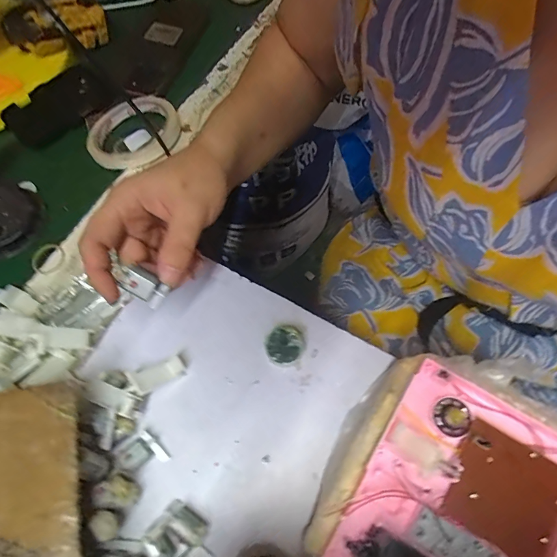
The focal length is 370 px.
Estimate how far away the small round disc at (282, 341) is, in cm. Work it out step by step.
Opposite edges: (285, 323), (285, 365)
Real size ≈ 3.6 cm
Size in the image = 365 − 323 = 42 px
Depth = focal length × real size ÷ size in the image = 370 × 3.6 ÷ 42 = 31.7 cm
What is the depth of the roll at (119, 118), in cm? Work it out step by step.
Opposite edges: (87, 133), (181, 132)
Real size ≈ 10.0 cm
Size in the image = √((181 − 87)² + (133 − 132)²) = 94 px
Depth = focal length × real size ÷ size in the image = 370 × 10.0 ÷ 94 = 39.4 cm
